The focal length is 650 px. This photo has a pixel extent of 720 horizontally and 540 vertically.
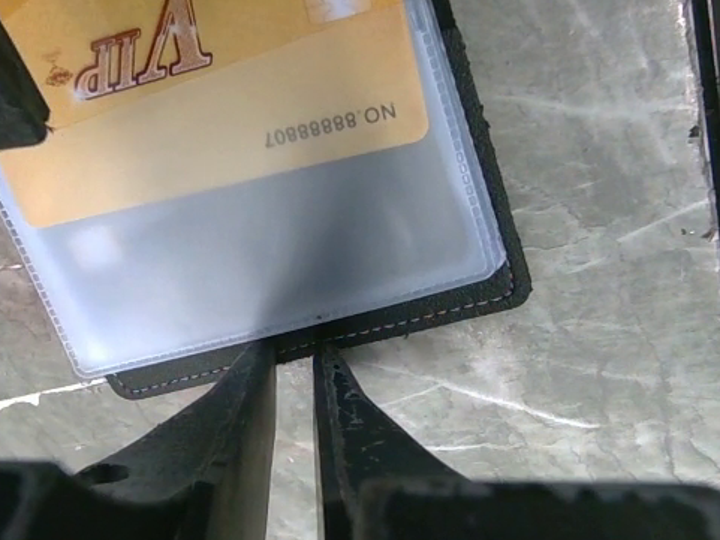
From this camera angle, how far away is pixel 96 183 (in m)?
0.126

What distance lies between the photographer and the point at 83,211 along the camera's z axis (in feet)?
0.423

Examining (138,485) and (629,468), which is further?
(629,468)

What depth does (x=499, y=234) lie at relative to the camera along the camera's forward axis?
126 millimetres

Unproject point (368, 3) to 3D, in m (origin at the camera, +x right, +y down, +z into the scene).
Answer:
(0.001, -0.044, 0.108)

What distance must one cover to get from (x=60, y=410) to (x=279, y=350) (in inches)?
2.77

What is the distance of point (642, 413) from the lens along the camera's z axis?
149 mm

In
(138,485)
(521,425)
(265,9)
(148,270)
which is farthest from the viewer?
(521,425)

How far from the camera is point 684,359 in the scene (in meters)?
0.142

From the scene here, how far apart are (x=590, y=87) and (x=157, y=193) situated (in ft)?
0.275

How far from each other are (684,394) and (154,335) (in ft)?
0.386

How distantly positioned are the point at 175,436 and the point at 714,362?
0.115 meters

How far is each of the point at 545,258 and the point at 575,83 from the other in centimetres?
3.5

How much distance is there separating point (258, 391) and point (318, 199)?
38mm

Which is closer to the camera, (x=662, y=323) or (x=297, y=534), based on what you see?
(x=662, y=323)

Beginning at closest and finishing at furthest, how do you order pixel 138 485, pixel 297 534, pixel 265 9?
pixel 138 485
pixel 265 9
pixel 297 534

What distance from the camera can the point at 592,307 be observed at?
0.139 metres

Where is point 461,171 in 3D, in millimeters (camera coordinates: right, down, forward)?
(18, -18, 119)

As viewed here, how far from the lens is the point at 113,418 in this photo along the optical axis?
17.0 cm

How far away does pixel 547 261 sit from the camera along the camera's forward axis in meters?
0.136

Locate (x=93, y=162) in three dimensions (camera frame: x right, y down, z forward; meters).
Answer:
(-0.052, -0.021, 0.124)

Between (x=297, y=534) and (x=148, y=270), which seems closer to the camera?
(x=148, y=270)

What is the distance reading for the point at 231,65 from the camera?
0.374 ft
